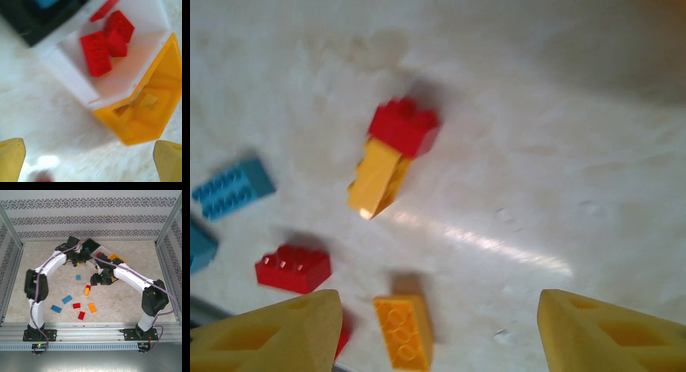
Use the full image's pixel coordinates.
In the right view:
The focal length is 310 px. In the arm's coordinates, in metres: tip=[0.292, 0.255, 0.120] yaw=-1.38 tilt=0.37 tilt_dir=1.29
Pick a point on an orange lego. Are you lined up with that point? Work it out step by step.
Orange lego: at (404, 329)
Where the gripper would land: (495, 197)
Gap right in the image ≈ -0.058 m
Gap up in the image ≈ -0.102 m
Image right, in the arm's axes = (cos(yaw), sin(yaw)) = (cos(-1.38), sin(-1.38)) = (0.190, -0.982)
Image up, in the arm's axes = (-sin(yaw), cos(yaw)) = (0.982, 0.190)
Move = gap right · image right + gap up · image up = -0.058 · (0.190, -0.982) + (-0.102) · (0.982, 0.190) = (-0.111, 0.038) m
New position = tip + move = (0.292, 0.255) + (-0.111, 0.038) = (0.181, 0.293) m
Length of the move = √((-0.111)² + 0.038²) = 0.117 m
Lined up (within 0.02 m)? 0.117 ≥ 0.02, so no
